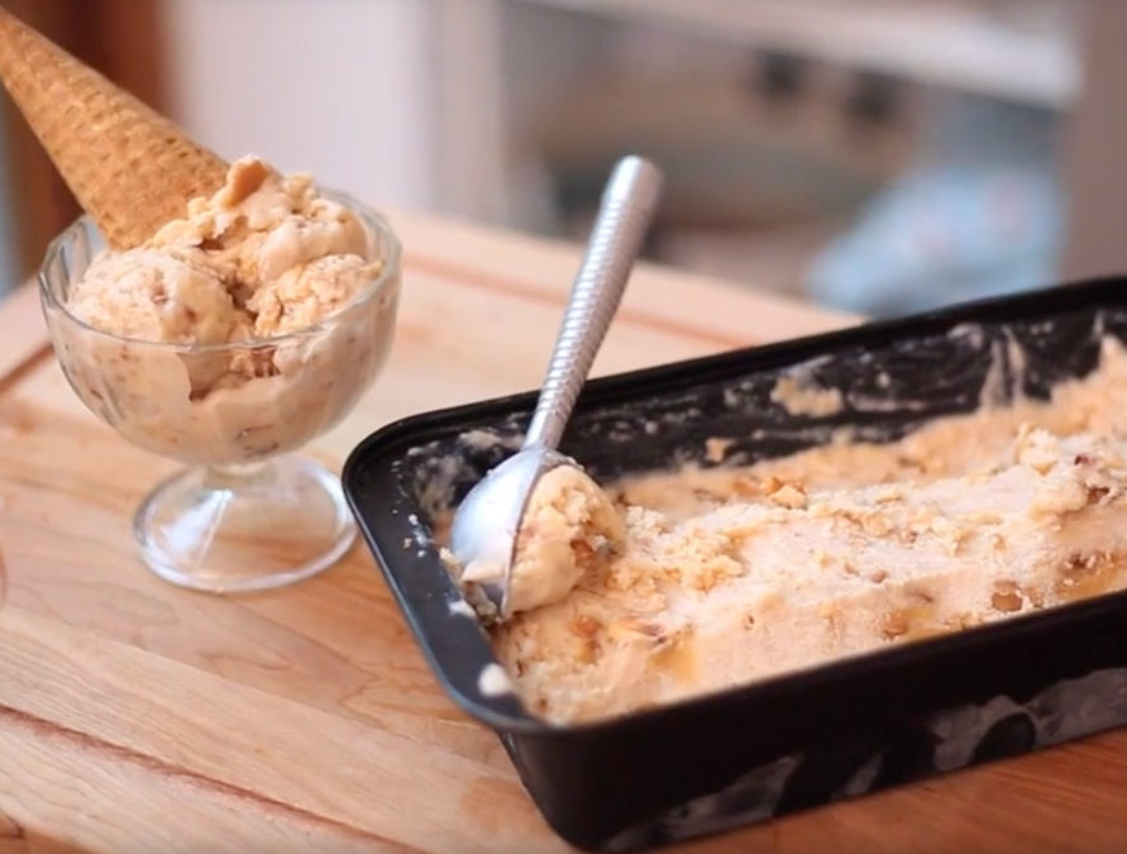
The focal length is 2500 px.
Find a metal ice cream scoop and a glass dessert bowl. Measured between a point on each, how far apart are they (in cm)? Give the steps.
Metal ice cream scoop: at (560, 381), depth ≈ 74.2 cm
Glass dessert bowl: at (229, 424), depth ≈ 72.9 cm
Gap in the image plane ≈ 9.7 cm
Depth gap = 74.2 - 72.9 = 1.3 cm
Distance = √(gap in the image plane² + depth gap²) = √(9.7² + 1.3²) = 9.8 cm
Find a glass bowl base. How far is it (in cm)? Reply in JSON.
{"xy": [244, 525], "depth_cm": 78.6}
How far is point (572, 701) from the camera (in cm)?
67.3
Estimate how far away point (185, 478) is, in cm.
80.9
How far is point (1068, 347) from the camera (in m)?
0.803
